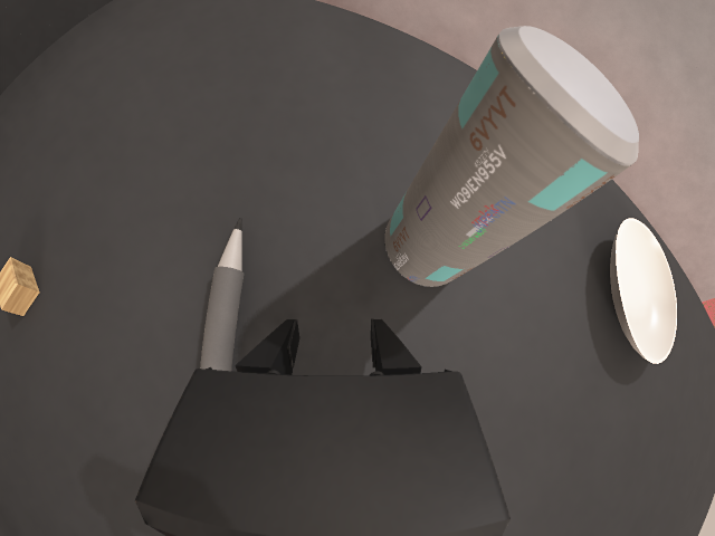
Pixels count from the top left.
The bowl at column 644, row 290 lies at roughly 20.7 cm from the camera.
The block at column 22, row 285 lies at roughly 10.8 cm from the camera.
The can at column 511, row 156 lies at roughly 6.7 cm from the camera.
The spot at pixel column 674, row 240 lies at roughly 44.2 cm from the camera.
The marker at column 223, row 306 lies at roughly 13.5 cm from the camera.
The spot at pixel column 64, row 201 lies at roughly 14.7 cm from the camera.
